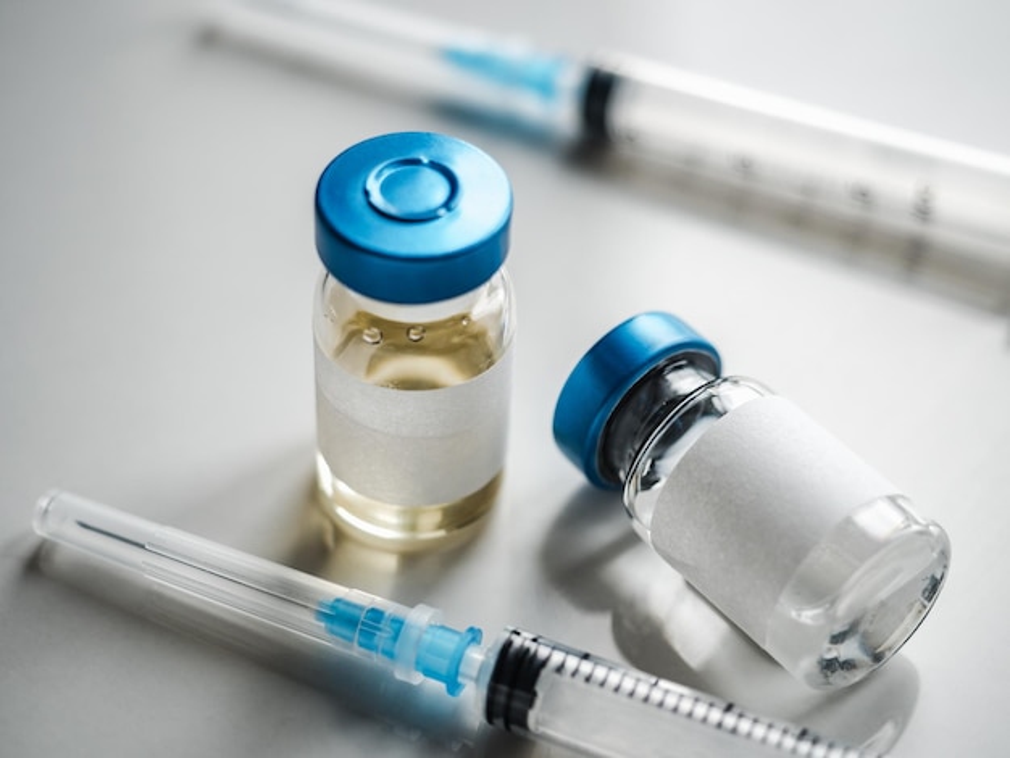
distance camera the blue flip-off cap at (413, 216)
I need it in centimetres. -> 21 cm from the camera.
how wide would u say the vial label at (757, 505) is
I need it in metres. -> Looks like 0.02 m.
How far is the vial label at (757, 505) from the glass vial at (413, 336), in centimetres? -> Somewhere around 4 cm.
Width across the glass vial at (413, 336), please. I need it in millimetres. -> I'd say 21 mm.
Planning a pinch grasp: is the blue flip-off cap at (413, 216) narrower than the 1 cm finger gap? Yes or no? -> no
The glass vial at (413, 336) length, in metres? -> Approximately 0.05 m.
